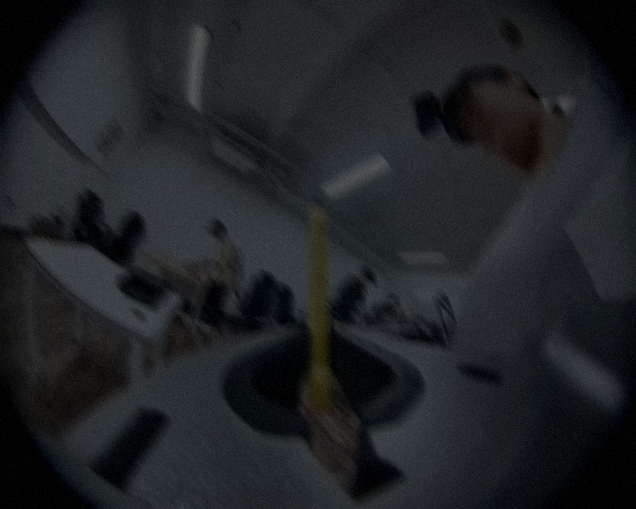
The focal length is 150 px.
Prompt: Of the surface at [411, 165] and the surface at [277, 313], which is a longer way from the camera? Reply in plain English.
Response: Of the surface at [411, 165] and the surface at [277, 313], the more remote from the camera is the surface at [277, 313].

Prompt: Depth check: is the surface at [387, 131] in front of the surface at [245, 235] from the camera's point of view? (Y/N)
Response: Y

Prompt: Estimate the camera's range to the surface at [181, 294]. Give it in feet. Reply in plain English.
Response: Measured from the camera, the surface at [181, 294] is 7.1 ft away.

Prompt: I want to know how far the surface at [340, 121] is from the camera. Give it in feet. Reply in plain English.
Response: The surface at [340, 121] appears at a camera distance of 6.3 ft.

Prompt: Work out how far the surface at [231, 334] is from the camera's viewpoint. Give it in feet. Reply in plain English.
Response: From the viewpoint of this photo, the surface at [231, 334] is 6.8 ft away.

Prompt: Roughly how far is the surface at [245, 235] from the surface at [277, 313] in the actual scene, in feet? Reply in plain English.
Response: The surface at [245, 235] and the surface at [277, 313] sit about 5.7 ft from each other.

